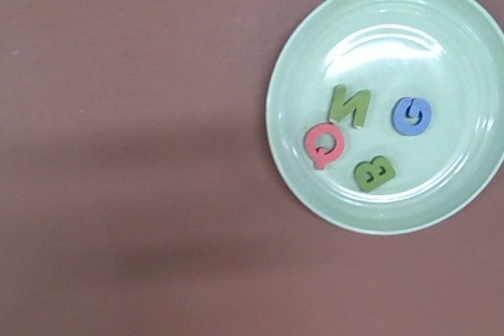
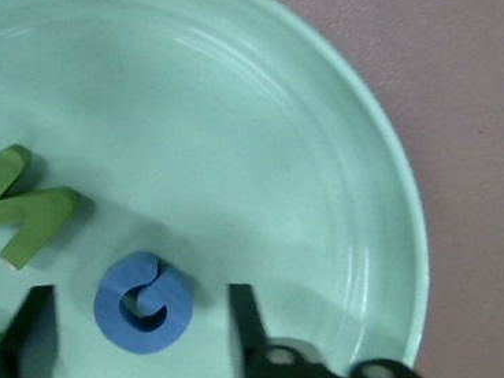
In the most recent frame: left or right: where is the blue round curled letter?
left

